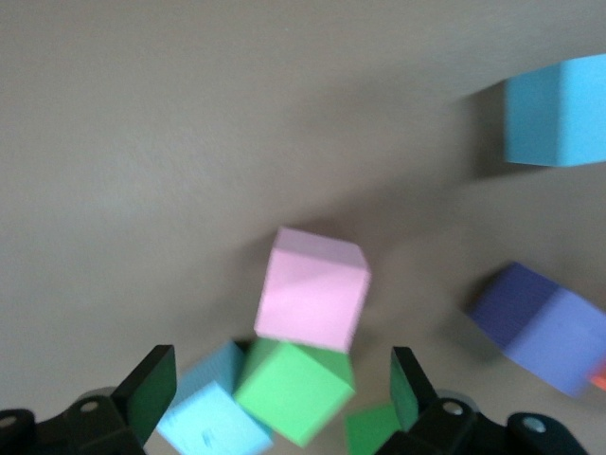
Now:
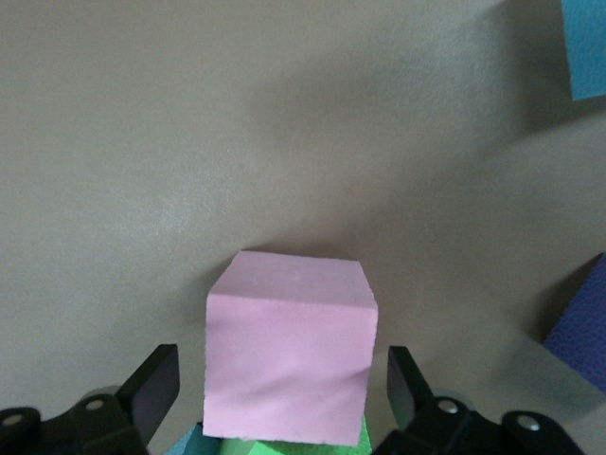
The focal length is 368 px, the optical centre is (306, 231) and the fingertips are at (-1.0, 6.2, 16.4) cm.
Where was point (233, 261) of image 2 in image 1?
[280, 232]
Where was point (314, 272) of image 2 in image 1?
[332, 247]
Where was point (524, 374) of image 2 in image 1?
[453, 334]
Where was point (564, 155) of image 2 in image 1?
[497, 196]
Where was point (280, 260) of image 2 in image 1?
[308, 236]
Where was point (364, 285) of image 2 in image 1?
[361, 259]
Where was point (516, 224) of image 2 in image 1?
[460, 234]
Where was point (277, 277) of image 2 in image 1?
[310, 246]
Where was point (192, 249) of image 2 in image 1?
[248, 222]
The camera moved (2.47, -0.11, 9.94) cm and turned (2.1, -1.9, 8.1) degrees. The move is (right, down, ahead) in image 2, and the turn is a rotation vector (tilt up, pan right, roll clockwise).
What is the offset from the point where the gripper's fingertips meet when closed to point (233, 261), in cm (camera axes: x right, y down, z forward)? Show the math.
Match in image 1: (280, 232)
Lens distortion: small
With the camera's turn undone = (280, 232) rotated by (-2.1, 1.9, -8.1) degrees = (294, 248)
Shift in x = 294 - 233 = 61 px
Pixels from centre = 294 - 306 = -12 px
Depth = (focal length · move right - pixels from centre · move ahead) / shift = (368 · 2.47 - (-12) · 9.94) / 61 = (908.96 - (-119.28)) / 61 = 1028.24 / 61 = 16.9 cm
Right of the camera = (x - centre x) · depth / focal length = (233 - 306) · 16.9 / 368 = -3.4 cm
Down from the camera = (y - centre y) · depth / focal length = (261 - 231) · 16.9 / 368 = 1.4 cm
Offset = (right, down, depth) - fingertips = (-3.4, 1.4, 16.9) - (-1.0, 6.2, 16.4) = (-2.4, -4.8, 0.5) cm
Would closing now pinch that exact spot? no
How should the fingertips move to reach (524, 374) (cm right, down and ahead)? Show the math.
Match in image 1: (453, 334)
Lens distortion: small
With the camera's turn undone = (453, 334) rotated by (-2.1, 1.9, -8.1) degrees = (483, 327)
Shift in y = 327 - 374 = -47 px
Pixels from centre = 327 - 231 = 96 px
Depth = (focal length · move down - pixels from centre · move ahead) / shift = (368 · (-0.11) - 96 · 9.94) / (-47) = (-40.48 - 954.24) / (-47) = -994.72 / (-47) = 21.2 cm
Right of the camera ≈ 12.8 cm
Down from the camera ≈ 8.3 cm
Offset = (right, down, depth) - fingertips = (12.8, 8.3, 21.2) - (-1.0, 6.2, 16.4) = (13.8, 2.1, 4.8) cm
Would closing now pinch that exact spot? no
